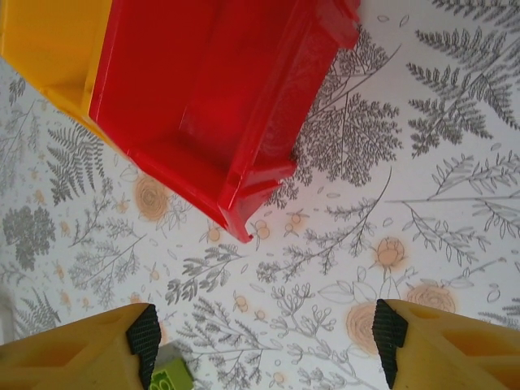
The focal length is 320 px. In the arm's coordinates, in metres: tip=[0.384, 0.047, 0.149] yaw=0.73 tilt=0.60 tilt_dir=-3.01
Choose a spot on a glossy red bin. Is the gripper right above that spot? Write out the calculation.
Glossy red bin: at (203, 89)
Going straight down, the gripper lands at: (363, 226)
Gap right in the image ≈ -0.124 m
Gap up in the image ≈ 0.101 m
Image right, in the arm's axes = (cos(yaw), sin(yaw)) = (cos(0.73), sin(0.73)) = (0.745, 0.667)
Image up, in the arm's axes = (-sin(yaw), cos(yaw)) = (-0.667, 0.745)
Move = gap right × image right + gap up × image up = -0.124 × (0.745, 0.667) + 0.101 × (-0.667, 0.745) = (-0.160, -0.007) m
New position = tip + move = (0.384, 0.047) + (-0.160, -0.007) = (0.224, 0.040) m
Length of the move = √((-0.160)² + (-0.007)²) = 0.160 m
Lined up (within 0.02 m)? 0.160 ≥ 0.02, so no
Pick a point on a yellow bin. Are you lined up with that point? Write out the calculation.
Yellow bin: at (41, 41)
Going straight down, the gripper lands at: (363, 226)
Gap right in the image ≈ -0.242 m
Gap up in the image ≈ 0.144 m
Image right, in the arm's axes = (cos(yaw), sin(yaw)) = (cos(0.73), sin(0.73)) = (0.745, 0.667)
Image up, in the arm's axes = (-sin(yaw), cos(yaw)) = (-0.667, 0.745)
Move = gap right × image right + gap up × image up = -0.242 × (0.745, 0.667) + 0.144 × (-0.667, 0.745) = (-0.276, -0.054) m
New position = tip + move = (0.384, 0.047) + (-0.276, -0.054) = (0.108, -0.007) m
Length of the move = √((-0.276)² + (-0.054)²) = 0.281 m
Lined up (within 0.02 m)? 0.281 ≥ 0.02, so no
